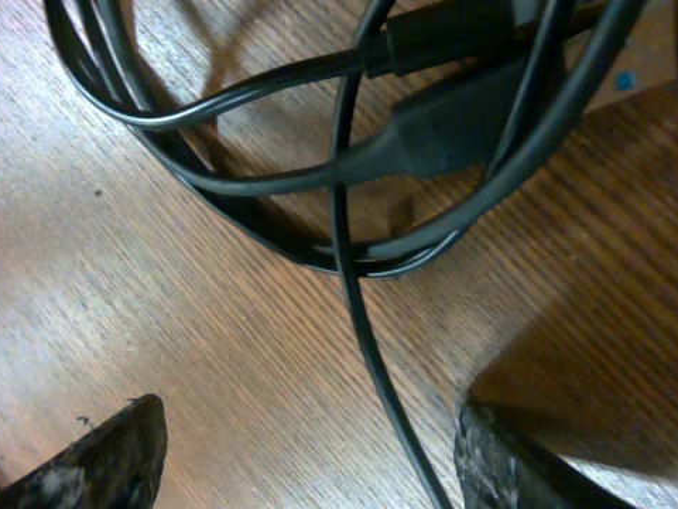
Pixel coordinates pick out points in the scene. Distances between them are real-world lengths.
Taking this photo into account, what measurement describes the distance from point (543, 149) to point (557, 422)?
0.06 metres

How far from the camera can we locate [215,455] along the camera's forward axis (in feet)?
0.46

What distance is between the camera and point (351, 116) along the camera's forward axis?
8.6 centimetres

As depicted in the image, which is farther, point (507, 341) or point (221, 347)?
point (221, 347)

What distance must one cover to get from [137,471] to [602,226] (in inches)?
3.52

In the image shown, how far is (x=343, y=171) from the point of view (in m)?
0.09

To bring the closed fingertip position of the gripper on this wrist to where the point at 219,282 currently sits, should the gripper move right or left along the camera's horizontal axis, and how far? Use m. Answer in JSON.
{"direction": "left", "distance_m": 0.026}

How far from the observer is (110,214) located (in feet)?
0.43

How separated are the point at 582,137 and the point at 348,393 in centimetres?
7.3

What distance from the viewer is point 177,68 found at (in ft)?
0.35

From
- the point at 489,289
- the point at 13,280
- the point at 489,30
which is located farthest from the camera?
the point at 13,280

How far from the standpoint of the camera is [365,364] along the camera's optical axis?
106 millimetres

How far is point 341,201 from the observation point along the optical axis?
89 mm

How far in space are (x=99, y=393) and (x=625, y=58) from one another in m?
0.18

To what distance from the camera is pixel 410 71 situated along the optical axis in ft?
0.24

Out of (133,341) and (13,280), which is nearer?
(133,341)

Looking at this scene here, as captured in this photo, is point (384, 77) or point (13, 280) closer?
point (384, 77)

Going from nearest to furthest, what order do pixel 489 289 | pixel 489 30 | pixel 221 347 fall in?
1. pixel 489 30
2. pixel 489 289
3. pixel 221 347

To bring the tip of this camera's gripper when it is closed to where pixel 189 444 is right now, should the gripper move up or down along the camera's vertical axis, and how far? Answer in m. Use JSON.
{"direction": "down", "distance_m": 0.027}

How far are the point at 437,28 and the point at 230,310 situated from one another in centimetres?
8.3

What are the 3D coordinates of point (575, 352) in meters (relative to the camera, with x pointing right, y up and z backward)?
(0.043, -0.018, -0.085)

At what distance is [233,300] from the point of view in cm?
11.9

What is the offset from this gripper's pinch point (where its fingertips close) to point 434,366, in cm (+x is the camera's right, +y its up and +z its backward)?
(2.5, 1.1, -0.3)

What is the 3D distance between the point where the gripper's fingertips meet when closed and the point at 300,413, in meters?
0.03

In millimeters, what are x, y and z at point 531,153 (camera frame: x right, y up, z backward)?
(27, 14, -65)

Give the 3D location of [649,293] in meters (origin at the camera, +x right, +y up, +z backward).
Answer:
(0.050, -0.006, -0.077)

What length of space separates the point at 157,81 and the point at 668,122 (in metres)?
0.10
